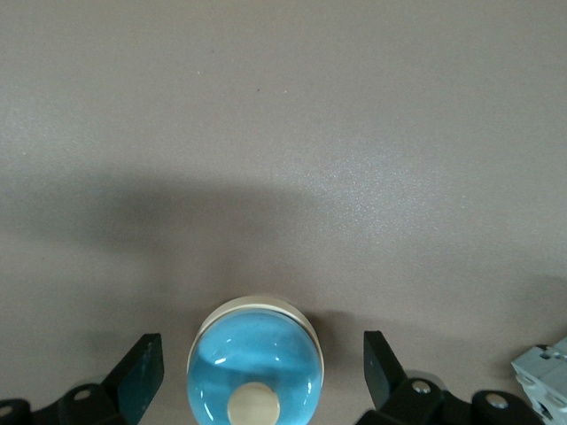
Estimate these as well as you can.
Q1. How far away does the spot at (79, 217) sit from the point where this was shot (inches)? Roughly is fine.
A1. 6 inches

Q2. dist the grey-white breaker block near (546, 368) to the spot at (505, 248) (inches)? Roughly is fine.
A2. 2 inches

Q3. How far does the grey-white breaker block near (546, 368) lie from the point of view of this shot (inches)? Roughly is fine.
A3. 6 inches

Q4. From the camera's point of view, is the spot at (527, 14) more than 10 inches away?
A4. No

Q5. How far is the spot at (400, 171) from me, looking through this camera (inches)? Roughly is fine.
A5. 7 inches

